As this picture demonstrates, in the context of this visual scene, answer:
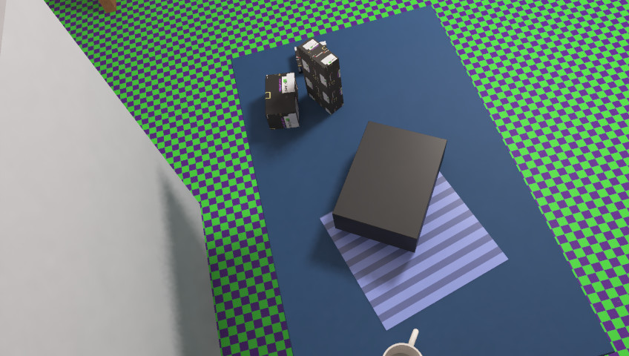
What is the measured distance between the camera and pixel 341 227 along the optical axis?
1015 millimetres

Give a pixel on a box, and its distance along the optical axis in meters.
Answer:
[282, 101], 1.137 meters

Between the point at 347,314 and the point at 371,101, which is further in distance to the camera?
the point at 371,101

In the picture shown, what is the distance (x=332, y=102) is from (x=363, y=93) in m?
0.098

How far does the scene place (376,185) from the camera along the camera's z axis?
98.5cm

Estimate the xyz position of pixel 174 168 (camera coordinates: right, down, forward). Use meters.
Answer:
(-0.588, -0.039, 2.043)

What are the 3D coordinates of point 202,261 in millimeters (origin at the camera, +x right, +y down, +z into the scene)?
(-404, 302, 1756)

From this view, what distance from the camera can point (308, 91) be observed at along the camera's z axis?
1.199 meters

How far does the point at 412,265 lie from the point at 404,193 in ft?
0.479

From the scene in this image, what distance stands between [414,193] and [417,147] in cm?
11.0

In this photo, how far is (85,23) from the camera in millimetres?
2545

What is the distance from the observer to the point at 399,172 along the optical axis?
3.258 ft

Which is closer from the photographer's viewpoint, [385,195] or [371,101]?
[385,195]

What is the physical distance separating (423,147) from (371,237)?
0.707 feet

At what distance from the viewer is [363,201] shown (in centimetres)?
97.2

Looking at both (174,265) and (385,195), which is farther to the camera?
(174,265)

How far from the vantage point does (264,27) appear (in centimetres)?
237.2

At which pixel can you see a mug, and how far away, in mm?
(404,347), 841 mm

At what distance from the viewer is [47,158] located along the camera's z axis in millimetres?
884
